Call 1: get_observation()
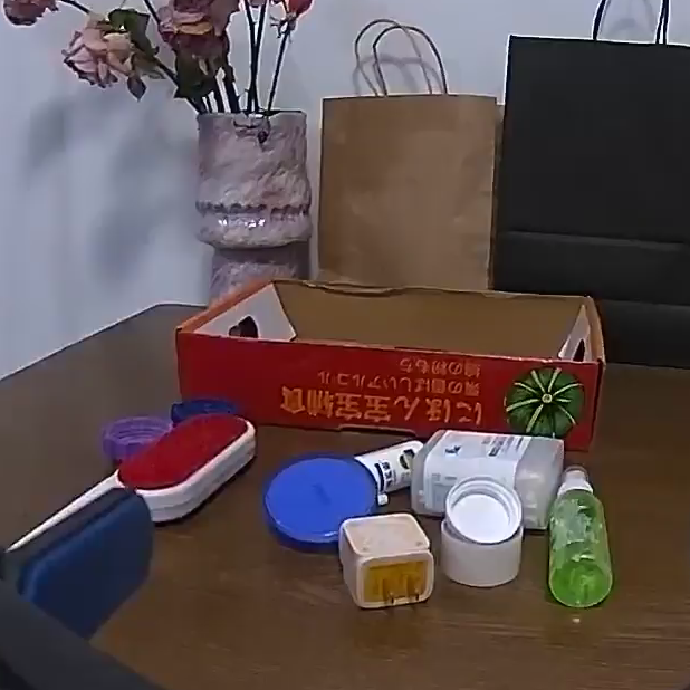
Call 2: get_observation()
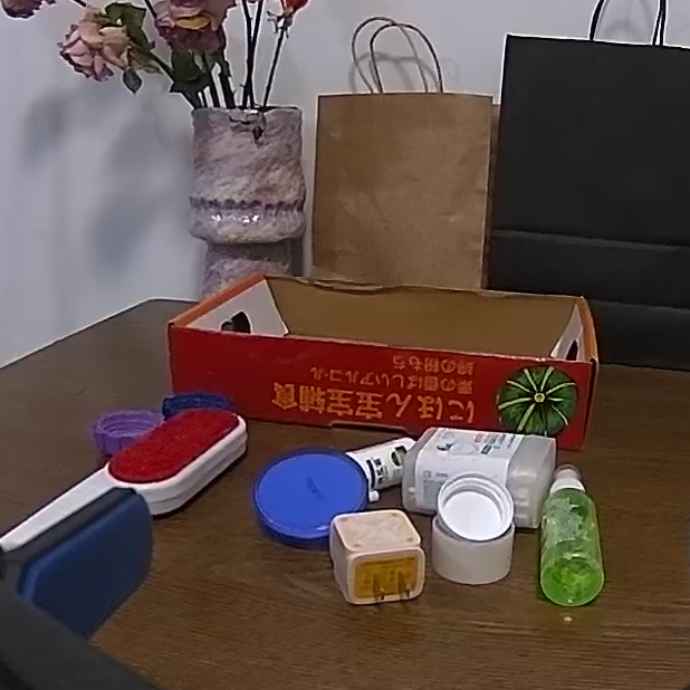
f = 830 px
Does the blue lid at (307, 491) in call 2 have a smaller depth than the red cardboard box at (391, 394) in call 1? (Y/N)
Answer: Y.
